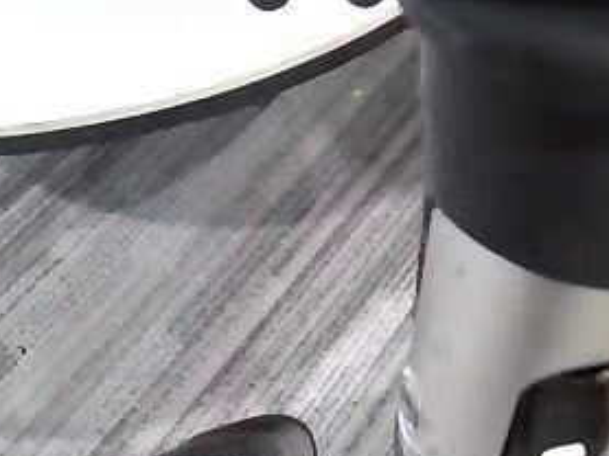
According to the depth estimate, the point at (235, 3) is 296 mm from the camera.
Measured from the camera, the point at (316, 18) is 300 mm away.
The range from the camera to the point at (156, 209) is 675 mm.
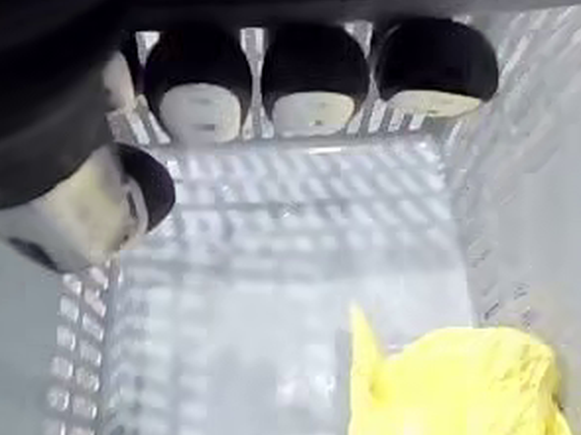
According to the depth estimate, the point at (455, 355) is 300 mm from the camera.
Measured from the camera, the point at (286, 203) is 387 mm away.
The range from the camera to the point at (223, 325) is 353 mm.
